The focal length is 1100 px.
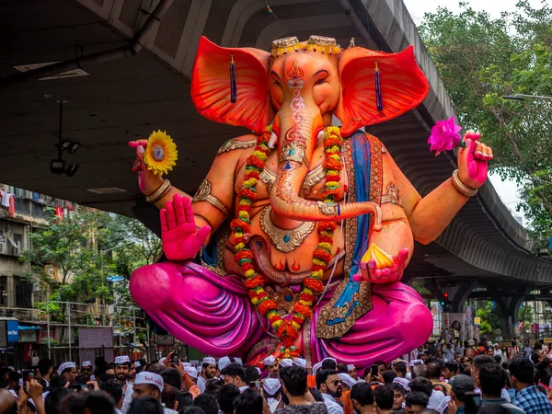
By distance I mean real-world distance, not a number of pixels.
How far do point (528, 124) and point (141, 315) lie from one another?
1664cm

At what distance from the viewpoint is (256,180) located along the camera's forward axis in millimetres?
11102

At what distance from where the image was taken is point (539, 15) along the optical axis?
3081 centimetres

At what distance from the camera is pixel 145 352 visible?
36.2 m

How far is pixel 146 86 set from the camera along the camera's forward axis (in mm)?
12922

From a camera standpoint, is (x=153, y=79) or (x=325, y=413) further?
(x=153, y=79)

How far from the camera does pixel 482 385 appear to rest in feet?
19.8

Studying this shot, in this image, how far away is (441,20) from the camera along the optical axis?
127 ft

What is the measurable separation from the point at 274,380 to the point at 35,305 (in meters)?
27.6

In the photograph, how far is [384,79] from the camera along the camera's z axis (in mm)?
11648

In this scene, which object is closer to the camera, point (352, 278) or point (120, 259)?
point (352, 278)

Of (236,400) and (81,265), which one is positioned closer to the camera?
(236,400)

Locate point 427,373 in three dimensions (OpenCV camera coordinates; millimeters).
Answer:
(1292, 1425, 9398)

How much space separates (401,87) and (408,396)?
18.4 feet

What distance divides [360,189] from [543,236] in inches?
702

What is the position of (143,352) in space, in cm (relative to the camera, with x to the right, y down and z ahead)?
(-442, 488, 3688)

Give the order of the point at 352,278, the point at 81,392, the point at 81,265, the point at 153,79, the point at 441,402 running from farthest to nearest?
the point at 81,265
the point at 153,79
the point at 352,278
the point at 441,402
the point at 81,392

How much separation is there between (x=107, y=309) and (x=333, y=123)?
31.2 metres

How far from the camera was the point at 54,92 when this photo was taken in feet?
43.0

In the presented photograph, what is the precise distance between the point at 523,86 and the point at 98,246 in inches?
656

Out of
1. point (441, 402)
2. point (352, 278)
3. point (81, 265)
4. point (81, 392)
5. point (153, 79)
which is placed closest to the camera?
point (81, 392)

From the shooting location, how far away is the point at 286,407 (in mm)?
5676

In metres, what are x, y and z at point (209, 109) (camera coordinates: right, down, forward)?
(-0.71, -1.03, 11.71)
